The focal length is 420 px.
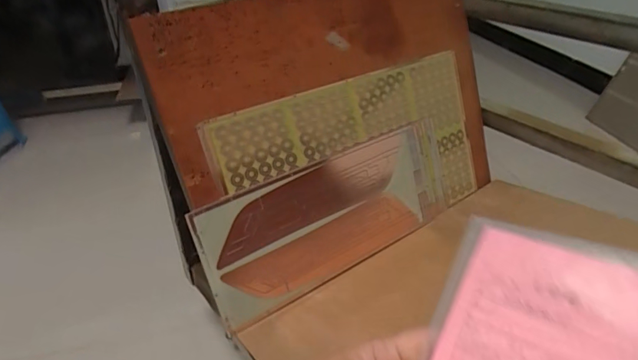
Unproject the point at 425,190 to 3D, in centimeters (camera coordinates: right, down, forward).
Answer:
(19.8, 2.0, 79.7)

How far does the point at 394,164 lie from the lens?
74.6 cm

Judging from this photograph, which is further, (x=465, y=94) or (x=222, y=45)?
(x=465, y=94)

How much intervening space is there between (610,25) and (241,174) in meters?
0.596

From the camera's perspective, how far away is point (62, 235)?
1.567m

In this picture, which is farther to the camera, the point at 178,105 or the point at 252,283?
the point at 252,283

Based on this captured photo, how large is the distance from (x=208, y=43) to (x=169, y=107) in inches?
4.08

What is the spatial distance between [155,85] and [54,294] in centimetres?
135.0

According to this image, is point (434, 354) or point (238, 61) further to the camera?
point (238, 61)

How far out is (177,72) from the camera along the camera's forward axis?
0.536 m

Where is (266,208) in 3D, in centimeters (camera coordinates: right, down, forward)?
(-7.6, 4.1, 61.1)

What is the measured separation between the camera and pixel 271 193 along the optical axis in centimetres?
61.6

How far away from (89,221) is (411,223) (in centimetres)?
136.3

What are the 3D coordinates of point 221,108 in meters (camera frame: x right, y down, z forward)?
(-0.132, -0.097, 0.574)

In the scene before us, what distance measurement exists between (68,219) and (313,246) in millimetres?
1331

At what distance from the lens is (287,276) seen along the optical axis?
2.069 feet

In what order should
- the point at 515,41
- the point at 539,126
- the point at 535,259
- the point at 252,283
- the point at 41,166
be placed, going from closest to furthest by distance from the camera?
the point at 535,259 < the point at 252,283 < the point at 539,126 < the point at 41,166 < the point at 515,41

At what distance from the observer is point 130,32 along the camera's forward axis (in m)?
0.526

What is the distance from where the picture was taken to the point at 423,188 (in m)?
0.793

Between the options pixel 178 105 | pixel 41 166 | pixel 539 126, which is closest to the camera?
pixel 178 105

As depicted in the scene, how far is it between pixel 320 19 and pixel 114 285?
4.561 feet

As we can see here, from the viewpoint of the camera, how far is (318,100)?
667 millimetres

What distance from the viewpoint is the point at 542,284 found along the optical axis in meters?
0.226
